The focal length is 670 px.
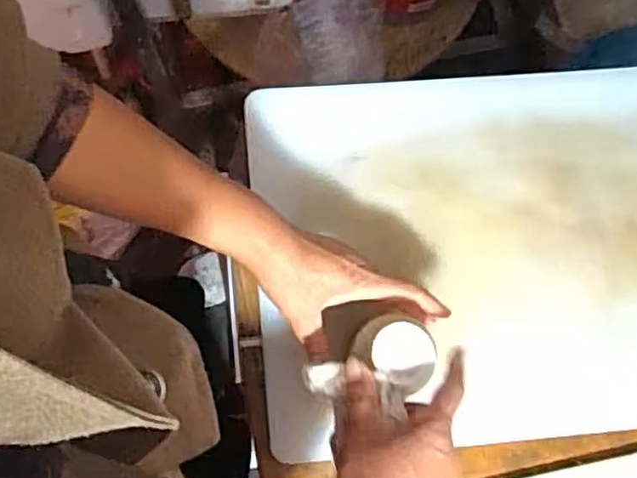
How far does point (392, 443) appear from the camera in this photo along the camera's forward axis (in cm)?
43.8

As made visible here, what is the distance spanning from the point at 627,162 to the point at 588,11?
0.672 meters

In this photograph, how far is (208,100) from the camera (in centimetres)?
114.9

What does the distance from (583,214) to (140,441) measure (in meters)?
0.511

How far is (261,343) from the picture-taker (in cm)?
62.3

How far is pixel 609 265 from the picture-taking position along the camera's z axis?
2.158 feet

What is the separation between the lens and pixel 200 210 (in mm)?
467

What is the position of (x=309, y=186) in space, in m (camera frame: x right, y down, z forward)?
(-0.010, -0.052, 0.667)

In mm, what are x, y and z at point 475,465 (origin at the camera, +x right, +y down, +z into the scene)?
(144, 208, 625)

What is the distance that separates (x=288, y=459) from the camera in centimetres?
59.6

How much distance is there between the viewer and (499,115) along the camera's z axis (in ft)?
2.205

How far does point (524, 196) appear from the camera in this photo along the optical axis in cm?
65.4

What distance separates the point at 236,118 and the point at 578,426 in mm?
760

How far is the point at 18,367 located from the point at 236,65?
101.6cm

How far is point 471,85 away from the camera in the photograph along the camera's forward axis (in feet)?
2.203

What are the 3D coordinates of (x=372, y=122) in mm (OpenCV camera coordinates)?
(53, -115, 661)
